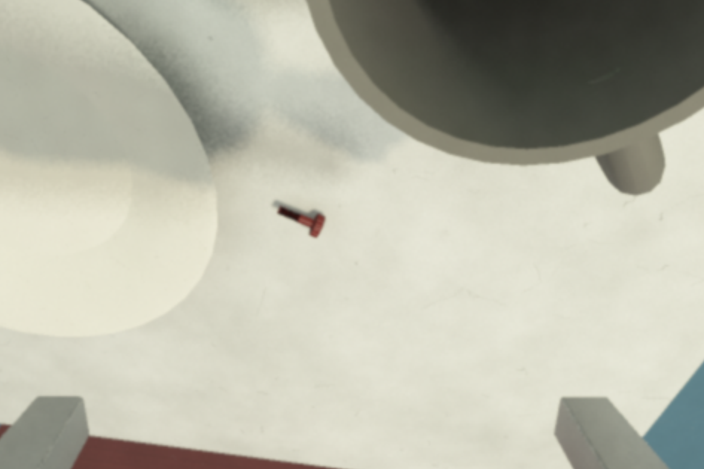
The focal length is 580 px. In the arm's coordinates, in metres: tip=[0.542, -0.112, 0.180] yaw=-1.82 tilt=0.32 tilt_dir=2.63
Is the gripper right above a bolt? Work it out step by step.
Bolt: at (304, 221)
Going straight down, the gripper lands at: (349, 134)
Error right in the image ~ -0.016 m
Error up in the image ~ -0.035 m
Image right, in the arm's axes = (cos(yaw), sin(yaw)) = (cos(-1.82), sin(-1.82)) = (-0.247, -0.969)
Image up, in the arm's axes = (-sin(yaw), cos(yaw)) = (0.969, -0.247)
Move = error right * image right + error up * image up = -0.016 * (-0.247, -0.969) + (-0.035) * (0.969, -0.247) = (-0.030, 0.024) m
Target = tip + move = (0.542, -0.112) + (-0.030, 0.024) = (0.512, -0.088) m
Distance to move = sqrt((-0.030)**2 + 0.024**2) = 0.038 m
Lined up (within 0.02 m)? 0.038 >= 0.02, so no
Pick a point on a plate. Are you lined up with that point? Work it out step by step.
Plate: at (40, 154)
Going straight down, the gripper lands at: (349, 134)
Error right in the image ~ -0.117 m
Error up in the image ~ -0.011 m
Image right, in the arm's axes = (cos(yaw), sin(yaw)) = (cos(-1.82), sin(-1.82)) = (-0.247, -0.969)
Image up, in the arm's axes = (-sin(yaw), cos(yaw)) = (0.969, -0.247)
Move = error right * image right + error up * image up = -0.117 * (-0.247, -0.969) + (-0.011) * (0.969, -0.247) = (0.018, 0.116) m
Target = tip + move = (0.542, -0.112) + (0.018, 0.116) = (0.560, 0.004) m
Distance to move = sqrt(0.018**2 + 0.116**2) = 0.117 m
Lined up (within 0.02 m)? 0.117 >= 0.02, so no
